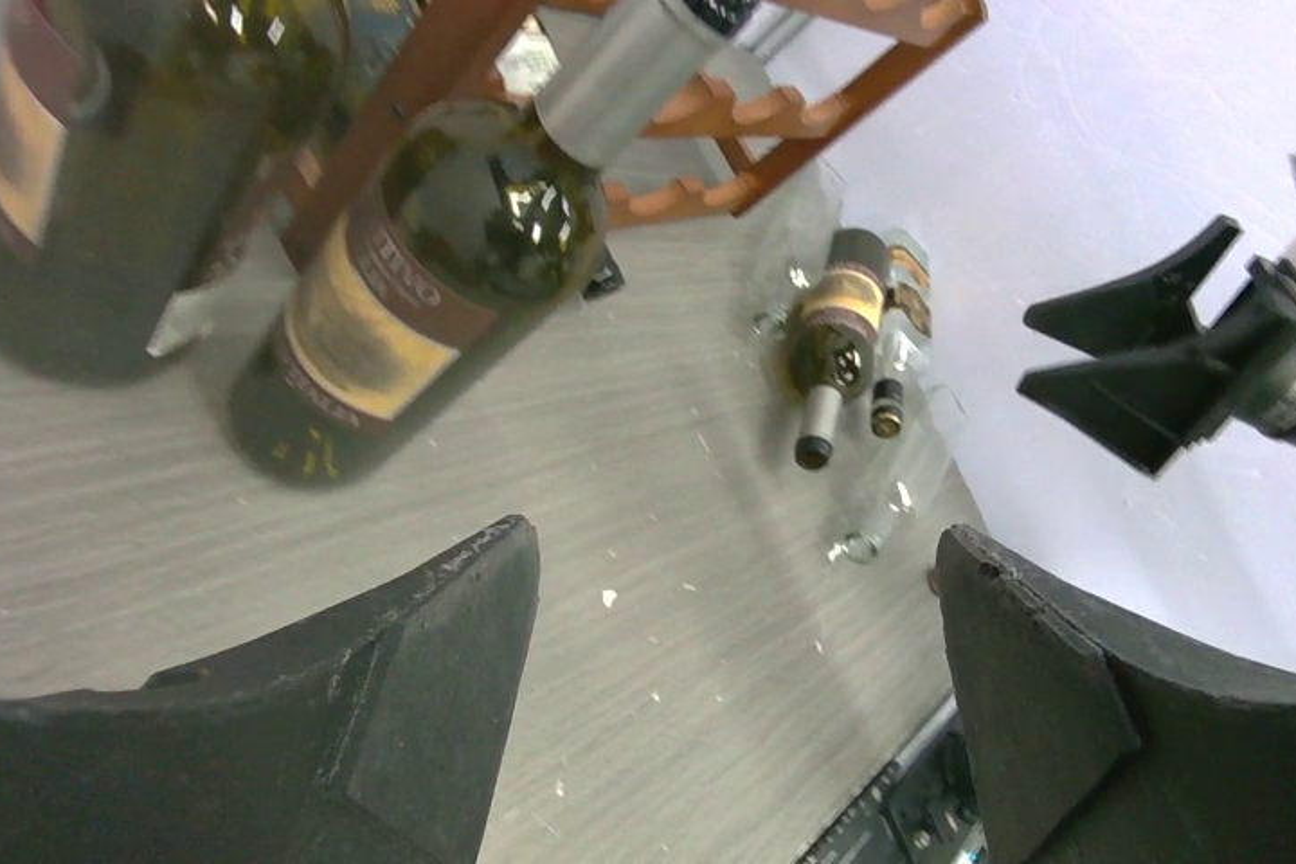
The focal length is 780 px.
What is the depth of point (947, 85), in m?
0.829
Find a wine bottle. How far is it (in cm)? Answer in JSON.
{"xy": [834, 315], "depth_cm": 65.4}
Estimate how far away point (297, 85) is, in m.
0.220
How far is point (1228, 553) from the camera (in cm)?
75.3
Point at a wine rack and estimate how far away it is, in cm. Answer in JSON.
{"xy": [468, 40], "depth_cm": 28.9}
